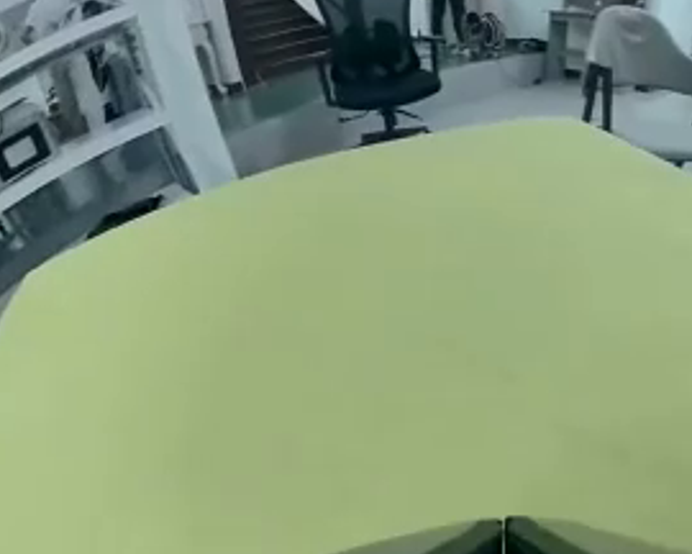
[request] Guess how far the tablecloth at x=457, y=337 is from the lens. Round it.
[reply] 7 inches
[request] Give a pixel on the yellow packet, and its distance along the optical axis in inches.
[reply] not visible
